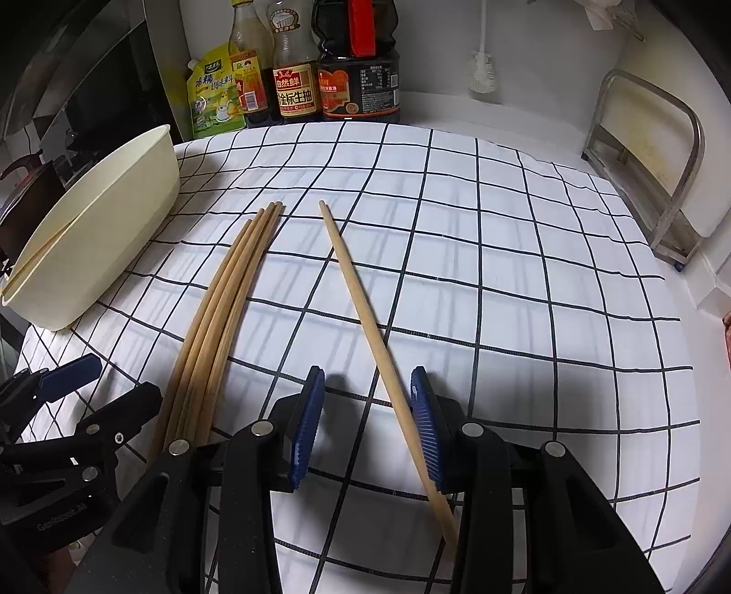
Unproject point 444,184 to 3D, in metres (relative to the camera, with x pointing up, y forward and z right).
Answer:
(0.107, 0.214, 0.065)

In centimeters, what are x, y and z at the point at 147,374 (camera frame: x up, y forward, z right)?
(-3.9, 13.3, -13.8)

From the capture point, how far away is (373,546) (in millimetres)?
87

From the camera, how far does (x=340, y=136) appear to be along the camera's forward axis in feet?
0.832

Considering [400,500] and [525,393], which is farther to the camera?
[525,393]

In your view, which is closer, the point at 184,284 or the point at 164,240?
the point at 184,284

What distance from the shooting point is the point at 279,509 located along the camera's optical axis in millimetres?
97

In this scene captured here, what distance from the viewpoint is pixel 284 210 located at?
20.8 centimetres

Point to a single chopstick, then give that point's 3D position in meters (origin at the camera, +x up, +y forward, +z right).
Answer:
(366,311), at (0.000, 0.151, -0.001)

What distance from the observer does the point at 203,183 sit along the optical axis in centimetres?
25.7

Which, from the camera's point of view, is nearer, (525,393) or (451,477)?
(451,477)

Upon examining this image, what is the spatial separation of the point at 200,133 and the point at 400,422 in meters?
0.555

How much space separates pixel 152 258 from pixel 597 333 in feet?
1.137

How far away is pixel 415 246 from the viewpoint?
0.584ft

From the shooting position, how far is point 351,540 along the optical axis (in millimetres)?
89

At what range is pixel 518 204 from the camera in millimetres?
198

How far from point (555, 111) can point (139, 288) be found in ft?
1.781

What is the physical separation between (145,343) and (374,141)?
0.879ft
